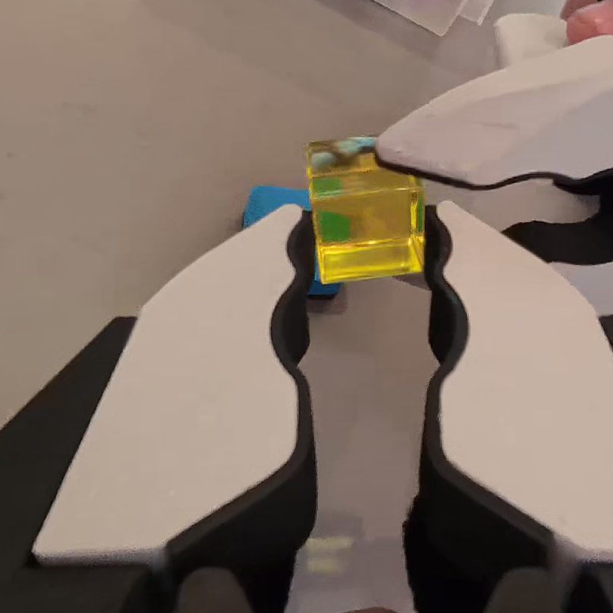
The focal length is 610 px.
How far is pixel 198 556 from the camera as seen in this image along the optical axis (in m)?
0.07

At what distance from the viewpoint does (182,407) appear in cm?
8.2

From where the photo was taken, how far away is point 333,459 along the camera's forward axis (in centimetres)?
27.4

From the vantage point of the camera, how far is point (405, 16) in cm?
42.2

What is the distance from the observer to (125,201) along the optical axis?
1.002 ft
